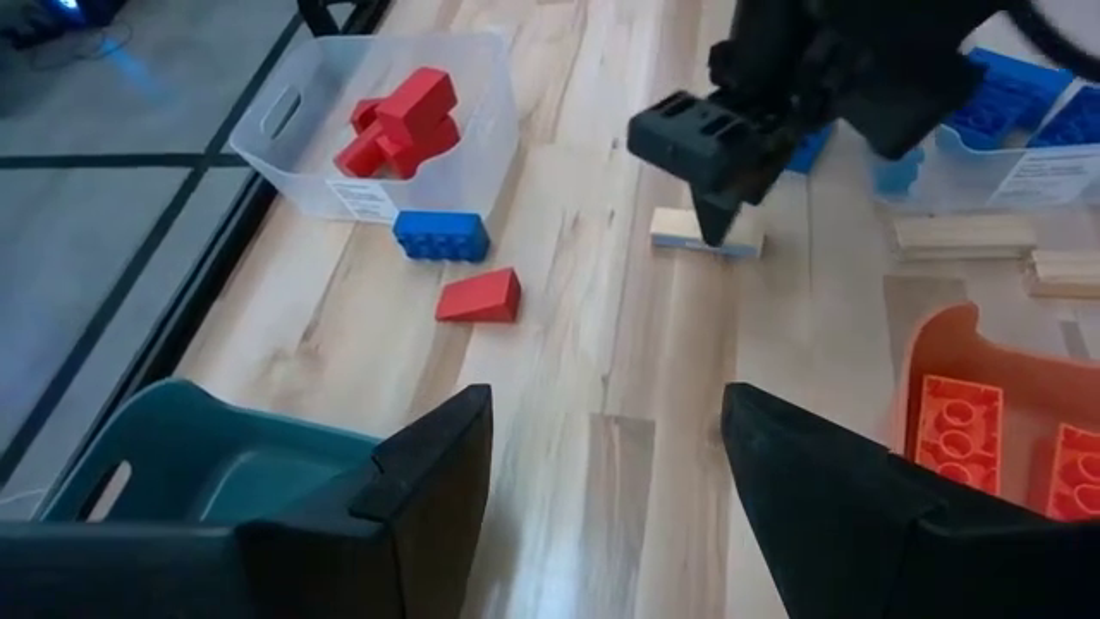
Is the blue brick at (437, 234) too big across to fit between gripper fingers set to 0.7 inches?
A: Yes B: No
A: Yes
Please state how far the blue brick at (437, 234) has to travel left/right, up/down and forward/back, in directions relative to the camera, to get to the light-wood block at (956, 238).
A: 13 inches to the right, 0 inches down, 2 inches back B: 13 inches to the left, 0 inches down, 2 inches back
A: 13 inches to the right, 0 inches down, 2 inches back
